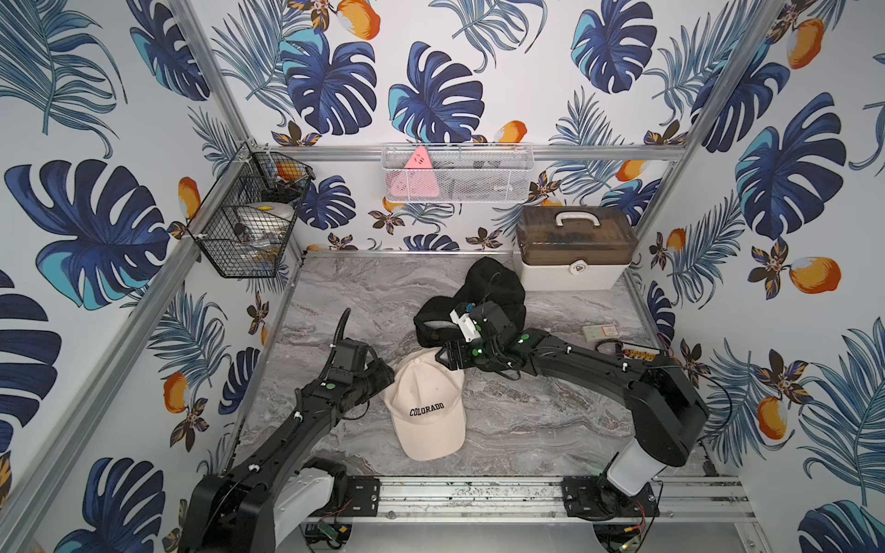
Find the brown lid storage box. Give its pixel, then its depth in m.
(571, 248), 1.022 m
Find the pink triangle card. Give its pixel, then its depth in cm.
(418, 176), 93.7 cm
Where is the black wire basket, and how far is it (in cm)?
(244, 231), 85.8 cm
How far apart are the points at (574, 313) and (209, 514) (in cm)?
97.8
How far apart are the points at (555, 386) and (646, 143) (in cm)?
71.2
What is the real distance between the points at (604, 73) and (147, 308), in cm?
106.6
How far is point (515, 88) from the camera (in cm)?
83.5
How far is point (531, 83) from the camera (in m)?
0.824
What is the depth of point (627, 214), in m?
1.147
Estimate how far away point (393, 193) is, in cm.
92.3
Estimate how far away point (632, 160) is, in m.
0.989
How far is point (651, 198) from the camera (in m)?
1.081
